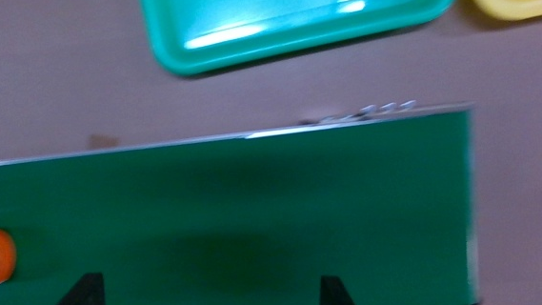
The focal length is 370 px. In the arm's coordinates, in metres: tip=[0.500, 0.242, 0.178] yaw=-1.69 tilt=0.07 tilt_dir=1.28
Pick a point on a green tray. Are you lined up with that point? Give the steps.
Green tray: at (216, 231)
Going straight down, the gripper lands at: (234, 214)
Offset right in the image ≈ -0.015 m
Offset up in the image ≈ -0.013 m
Image right, in the arm's axes = (cos(yaw), sin(yaw)) = (cos(-1.69), sin(-1.69)) = (-0.119, -0.993)
Image up, in the arm's axes = (-sin(yaw), cos(yaw)) = (0.993, -0.119)
Move = offset right × image right + offset up × image up = -0.015 × (-0.119, -0.993) + (-0.013) × (0.993, -0.119) = (-0.011, 0.016) m
Goal = tip + move = (0.500, 0.242) + (-0.011, 0.016) = (0.489, 0.258) m
Length of the move = √((-0.011)² + 0.016²) = 0.019 m
Lined up (within 0.02 m)? 0.019 < 0.02, so yes
